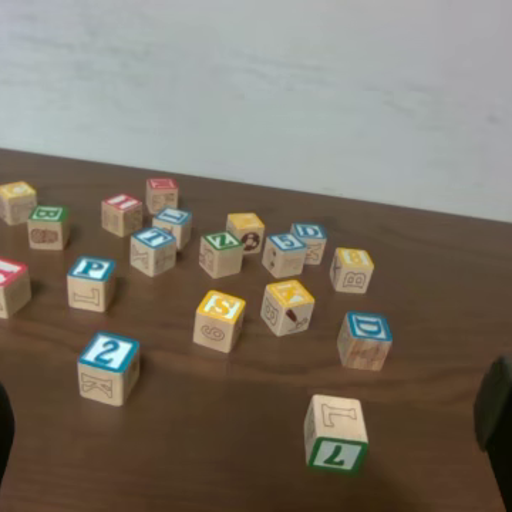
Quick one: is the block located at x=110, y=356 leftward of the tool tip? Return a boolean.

true

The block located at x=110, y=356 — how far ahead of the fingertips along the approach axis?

about 16.0 cm

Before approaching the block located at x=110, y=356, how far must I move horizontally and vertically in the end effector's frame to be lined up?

8.1 cm left; 10.4 cm down

